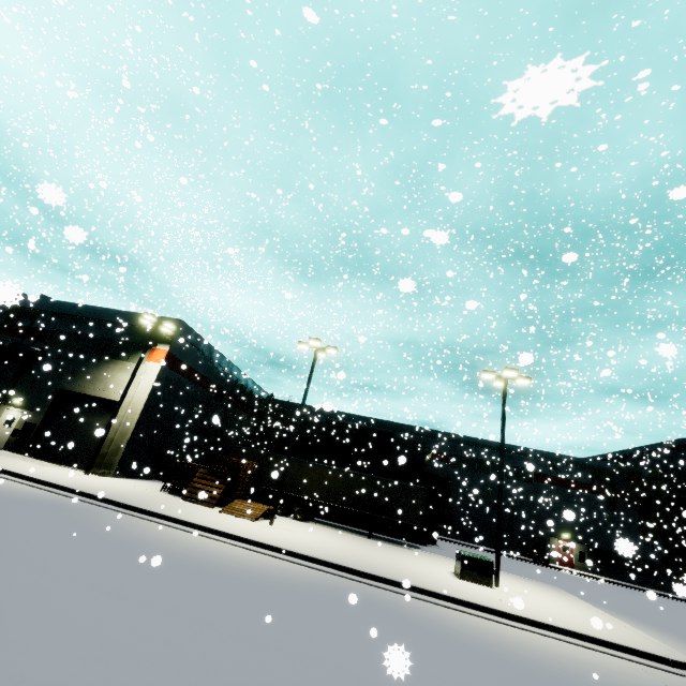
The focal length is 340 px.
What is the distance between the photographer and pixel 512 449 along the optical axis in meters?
38.8

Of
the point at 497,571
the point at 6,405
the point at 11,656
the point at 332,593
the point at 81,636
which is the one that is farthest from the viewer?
the point at 6,405

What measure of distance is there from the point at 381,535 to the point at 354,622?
20.7 meters

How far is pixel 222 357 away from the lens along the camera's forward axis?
30.9 m

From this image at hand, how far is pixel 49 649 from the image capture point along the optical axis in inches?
180

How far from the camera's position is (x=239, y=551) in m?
11.9

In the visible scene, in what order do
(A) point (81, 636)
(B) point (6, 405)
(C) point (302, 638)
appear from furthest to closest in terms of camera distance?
1. (B) point (6, 405)
2. (C) point (302, 638)
3. (A) point (81, 636)

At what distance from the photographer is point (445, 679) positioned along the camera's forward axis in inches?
249

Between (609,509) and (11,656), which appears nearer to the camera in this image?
(11,656)

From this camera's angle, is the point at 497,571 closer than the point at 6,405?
Yes

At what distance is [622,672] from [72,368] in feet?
104

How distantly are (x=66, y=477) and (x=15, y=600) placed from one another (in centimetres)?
1436

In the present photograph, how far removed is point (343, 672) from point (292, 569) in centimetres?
598

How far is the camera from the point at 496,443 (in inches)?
1547

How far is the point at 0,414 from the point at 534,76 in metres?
33.8

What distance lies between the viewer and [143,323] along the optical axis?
82.3 feet

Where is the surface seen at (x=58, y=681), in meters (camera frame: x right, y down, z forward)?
(-3.34, 3.97, 4.03)

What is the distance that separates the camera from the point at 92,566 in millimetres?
7629

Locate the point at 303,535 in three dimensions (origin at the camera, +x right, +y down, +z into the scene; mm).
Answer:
(-1882, 9255, 16500)

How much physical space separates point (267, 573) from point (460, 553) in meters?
9.55

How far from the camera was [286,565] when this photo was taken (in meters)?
11.5

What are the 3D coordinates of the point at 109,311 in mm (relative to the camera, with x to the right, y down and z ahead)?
(-17608, -2388, 25906)
